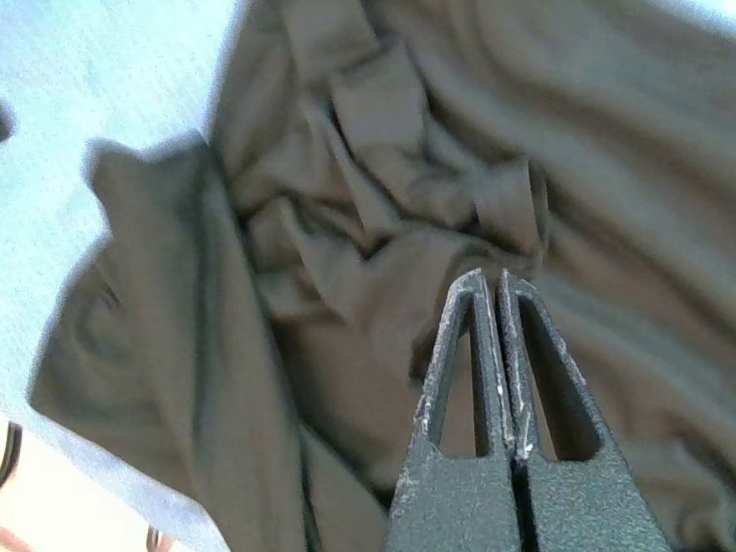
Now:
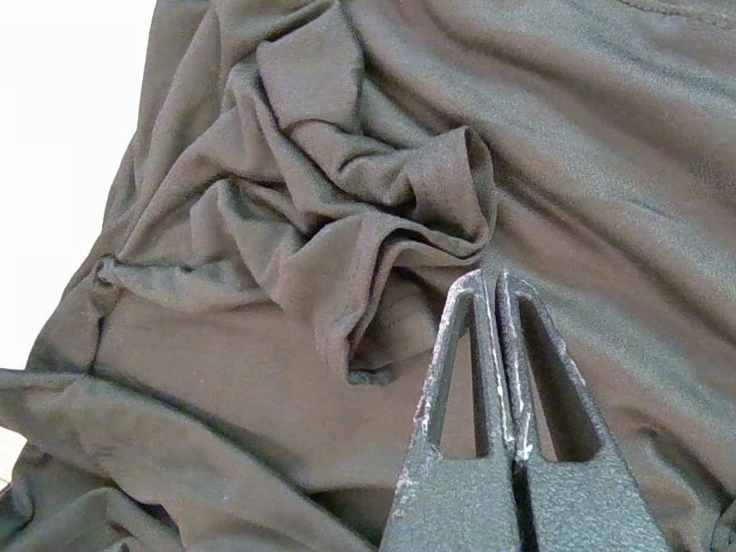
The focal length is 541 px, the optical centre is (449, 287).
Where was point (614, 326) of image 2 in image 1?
[651, 338]
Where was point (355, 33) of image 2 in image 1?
[419, 71]
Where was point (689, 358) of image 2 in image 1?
[716, 366]
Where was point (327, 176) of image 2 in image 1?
[394, 198]
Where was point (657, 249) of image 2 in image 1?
[691, 270]
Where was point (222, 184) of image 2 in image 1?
[283, 201]
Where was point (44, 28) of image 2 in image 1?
[114, 52]
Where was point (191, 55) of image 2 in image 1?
[263, 84]
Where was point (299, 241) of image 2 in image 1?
[360, 255]
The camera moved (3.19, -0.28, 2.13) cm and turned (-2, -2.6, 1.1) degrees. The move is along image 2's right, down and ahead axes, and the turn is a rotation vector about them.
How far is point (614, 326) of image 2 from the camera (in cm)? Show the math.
In image 1: (651, 338)
Lens distortion: small
With the camera's turn undone = (651, 338) rotated by (2, 2.6, -1.1) degrees = (680, 316)
Parallax in x = 680 − 614 = 66 px
Pixels from centre = 680 − 449 = 231 px
Depth = (focal length × move right − pixels from centre × move ahead) / parallax = (541 × 3.19 − 231 × 2.13) / 66 = (1725.79 − 492.03) / 66 = 1233.76 / 66 = 18.7 cm
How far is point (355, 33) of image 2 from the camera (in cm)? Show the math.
In image 1: (419, 71)
Lens distortion: small
With the camera's turn undone = (419, 71) rotated by (2, 2.6, -1.1) degrees = (439, 50)
Parallax in x = 439 − 355 = 84 px
Pixels from centre = 439 − 449 = -10 px
Depth = (focal length × move right − pixels from centre × move ahead) / parallax = (541 × 3.19 − (-10) × 2.13) / 84 = (1725.79 − (-21.3)) / 84 = 1747.09 / 84 = 20.8 cm
